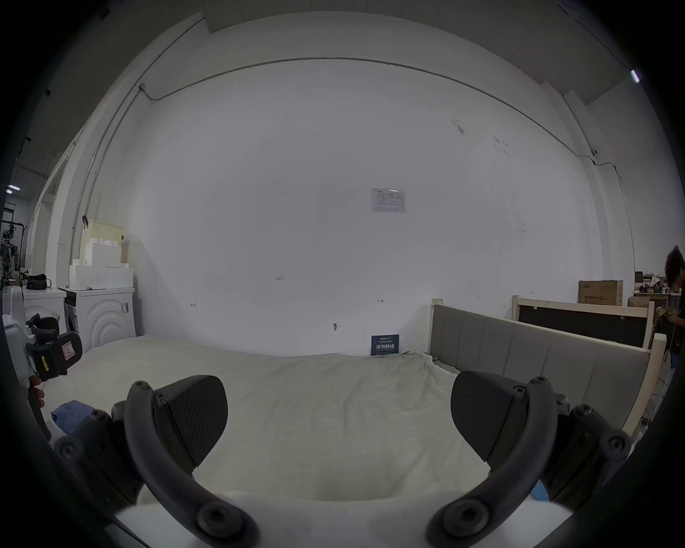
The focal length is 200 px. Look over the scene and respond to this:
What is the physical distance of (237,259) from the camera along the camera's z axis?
1.175 m

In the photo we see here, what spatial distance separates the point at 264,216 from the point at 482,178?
1.696 meters

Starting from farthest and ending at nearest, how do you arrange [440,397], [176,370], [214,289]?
[214,289], [176,370], [440,397]

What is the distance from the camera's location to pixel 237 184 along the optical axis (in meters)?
1.188

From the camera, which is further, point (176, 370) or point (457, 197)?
point (457, 197)

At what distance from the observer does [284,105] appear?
4.011 ft

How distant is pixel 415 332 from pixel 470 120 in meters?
2.011

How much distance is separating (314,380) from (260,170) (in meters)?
1.315

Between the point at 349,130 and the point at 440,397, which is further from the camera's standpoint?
the point at 349,130

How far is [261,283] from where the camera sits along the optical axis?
46.37 inches

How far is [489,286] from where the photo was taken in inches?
49.42

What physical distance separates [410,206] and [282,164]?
0.904 m

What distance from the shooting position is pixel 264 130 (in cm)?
120.8

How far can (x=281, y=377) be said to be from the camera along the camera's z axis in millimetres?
824

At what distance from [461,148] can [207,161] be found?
2.039 meters

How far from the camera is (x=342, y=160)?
1228mm

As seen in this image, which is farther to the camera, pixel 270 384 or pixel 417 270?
pixel 417 270

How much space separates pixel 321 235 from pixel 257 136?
0.948 metres

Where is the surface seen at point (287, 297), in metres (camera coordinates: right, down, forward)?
(-0.335, 0.135, 1.183)

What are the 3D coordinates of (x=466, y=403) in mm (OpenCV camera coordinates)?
(54, 56, 66)

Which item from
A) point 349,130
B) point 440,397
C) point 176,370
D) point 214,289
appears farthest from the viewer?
point 349,130

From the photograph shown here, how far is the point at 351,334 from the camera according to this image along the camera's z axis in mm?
1194

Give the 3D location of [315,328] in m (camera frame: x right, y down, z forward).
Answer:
(-0.164, 0.324, 1.184)
